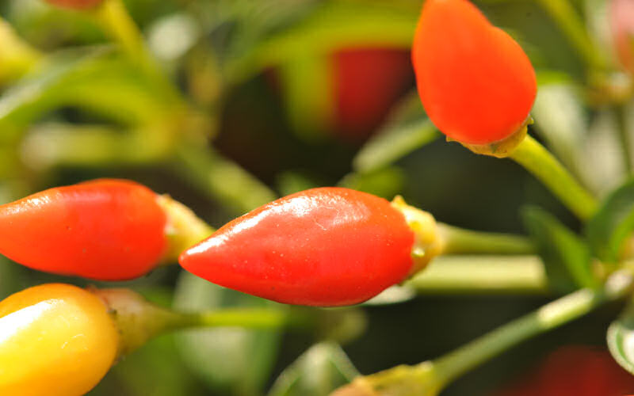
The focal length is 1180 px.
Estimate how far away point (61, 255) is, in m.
0.098
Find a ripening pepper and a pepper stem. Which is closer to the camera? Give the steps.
Ripening pepper: at (317, 247), depth ≈ 9.3 cm
Pepper stem: at (482, 241), depth ≈ 12.0 cm
Comparison: 9.3 < 12.0
Answer: ripening pepper
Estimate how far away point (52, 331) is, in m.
0.095
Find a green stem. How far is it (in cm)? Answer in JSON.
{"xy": [481, 275], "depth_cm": 12.5}
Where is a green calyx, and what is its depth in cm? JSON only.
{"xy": [136, 317], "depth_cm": 10.5}
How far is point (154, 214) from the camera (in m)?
0.104
